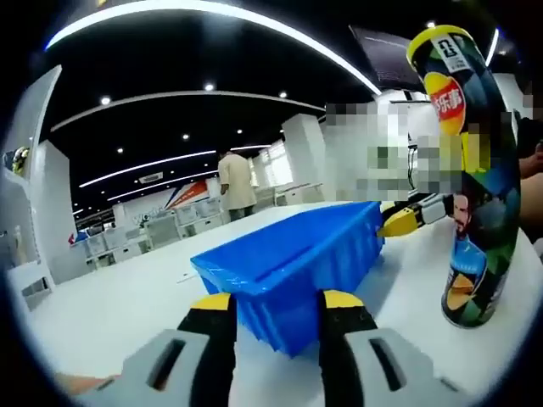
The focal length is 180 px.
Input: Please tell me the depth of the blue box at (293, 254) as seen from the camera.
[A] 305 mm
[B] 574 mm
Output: A
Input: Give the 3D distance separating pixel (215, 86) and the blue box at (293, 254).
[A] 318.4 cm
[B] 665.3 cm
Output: A
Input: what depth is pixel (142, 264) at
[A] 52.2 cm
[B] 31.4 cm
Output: A
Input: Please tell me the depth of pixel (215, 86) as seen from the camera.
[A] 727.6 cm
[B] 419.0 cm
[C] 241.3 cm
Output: C
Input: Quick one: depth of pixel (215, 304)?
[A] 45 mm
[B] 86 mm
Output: B
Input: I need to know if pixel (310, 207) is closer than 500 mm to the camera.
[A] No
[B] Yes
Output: A
